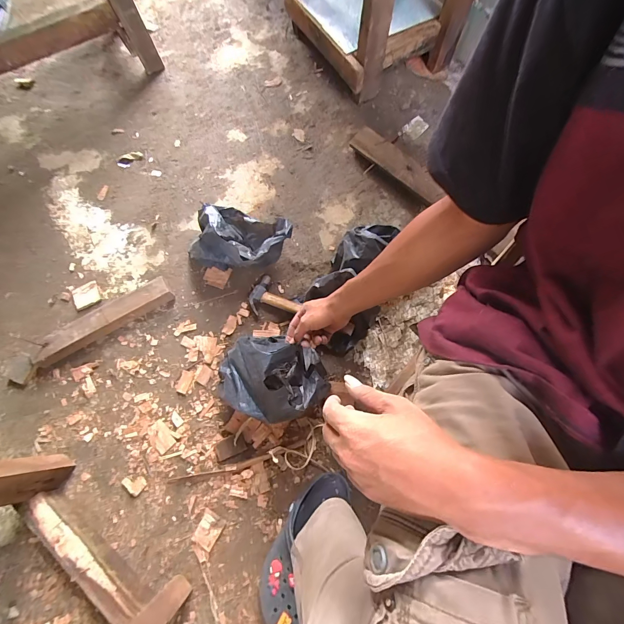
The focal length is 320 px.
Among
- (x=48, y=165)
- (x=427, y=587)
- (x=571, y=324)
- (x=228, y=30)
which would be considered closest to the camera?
(x=427, y=587)

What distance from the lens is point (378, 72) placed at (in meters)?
0.903

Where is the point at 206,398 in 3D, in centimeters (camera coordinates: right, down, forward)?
(-22.8, 18.7, 69.5)

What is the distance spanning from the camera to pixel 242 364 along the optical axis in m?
0.604

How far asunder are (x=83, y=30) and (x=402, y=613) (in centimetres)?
132.7

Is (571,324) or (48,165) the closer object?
(571,324)

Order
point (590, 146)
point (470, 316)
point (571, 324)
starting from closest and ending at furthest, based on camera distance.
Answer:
point (590, 146)
point (571, 324)
point (470, 316)

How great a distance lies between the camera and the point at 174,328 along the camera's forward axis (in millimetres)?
741

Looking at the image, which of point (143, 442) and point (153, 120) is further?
point (153, 120)

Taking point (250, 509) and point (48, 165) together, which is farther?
point (48, 165)

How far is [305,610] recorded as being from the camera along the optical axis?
35.2cm

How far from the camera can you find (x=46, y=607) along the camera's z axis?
1.900 feet

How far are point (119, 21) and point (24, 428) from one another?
105.5 centimetres

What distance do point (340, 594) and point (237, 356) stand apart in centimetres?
38.5

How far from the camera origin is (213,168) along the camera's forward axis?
881mm

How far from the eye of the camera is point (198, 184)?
855 millimetres

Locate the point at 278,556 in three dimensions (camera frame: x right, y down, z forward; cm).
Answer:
(-5.9, 42.4, 55.8)

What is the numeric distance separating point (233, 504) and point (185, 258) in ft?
1.831

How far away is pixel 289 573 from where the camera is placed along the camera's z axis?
535 mm

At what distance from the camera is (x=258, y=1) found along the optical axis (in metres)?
1.111

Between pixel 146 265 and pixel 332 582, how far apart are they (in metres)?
0.740

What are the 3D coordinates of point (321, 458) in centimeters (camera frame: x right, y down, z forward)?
(1.9, 29.9, 65.9)
